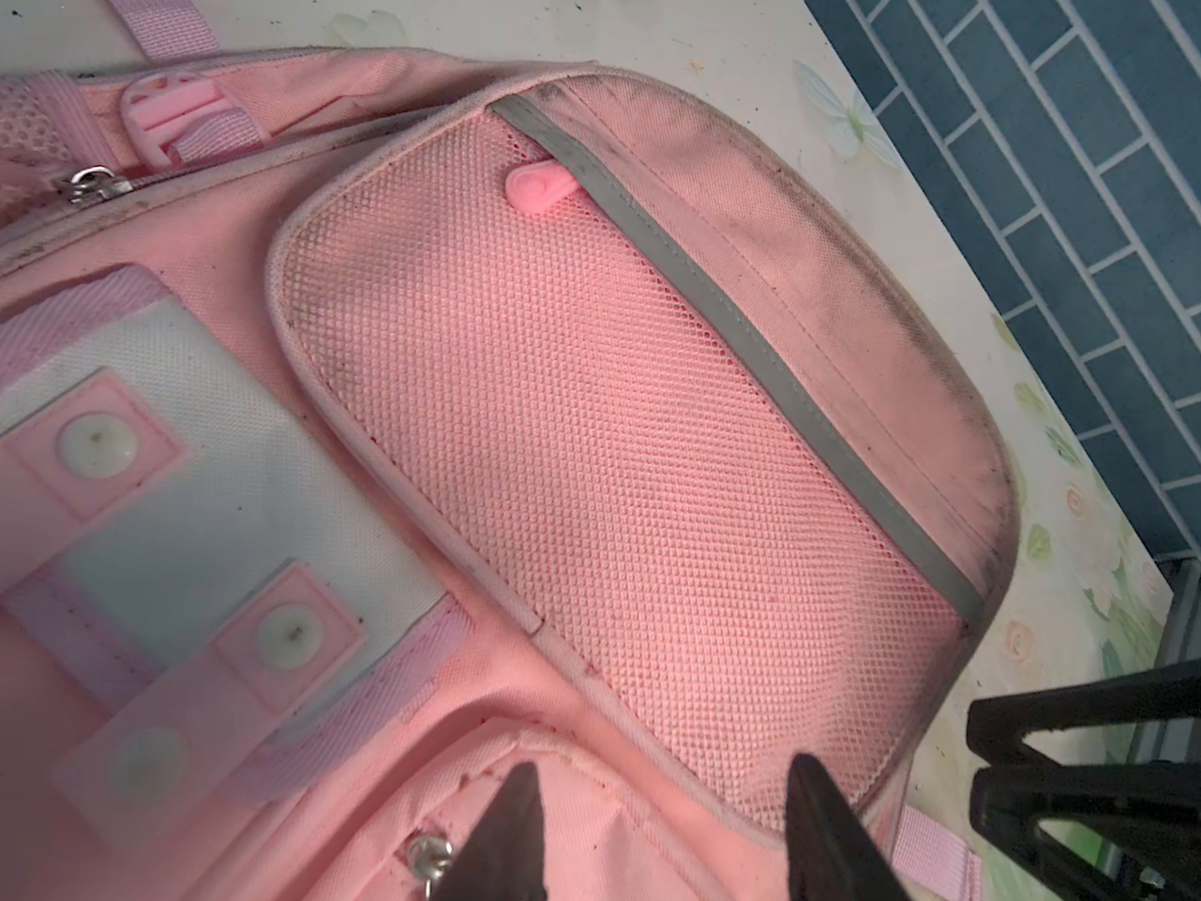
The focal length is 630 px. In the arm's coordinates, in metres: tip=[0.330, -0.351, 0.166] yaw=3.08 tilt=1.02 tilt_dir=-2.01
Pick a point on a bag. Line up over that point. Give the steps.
Bag: at (375, 426)
Spot straight below the gripper: (492, 767)
Error right in the image: about -0.041 m
Error up in the image: about 0.075 m
Image right, in the arm's axes = (cos(yaw), sin(yaw)) = (cos(3.08), sin(3.08)) = (-0.998, 0.062)
Image up, in the arm's axes = (-sin(yaw), cos(yaw)) = (-0.062, -0.998)
Move = error right * image right + error up * image up = -0.041 * (-0.998, 0.062) + 0.075 * (-0.062, -0.998) = (0.036, -0.077) m
Target = tip + move = (0.330, -0.351) + (0.036, -0.077) = (0.366, -0.428) m
Distance to move = sqrt(0.036^2 + (-0.077)^2) = 0.085 m
Lined up to begin with (within 0.02 m)? 0.085 >= 0.02, so no
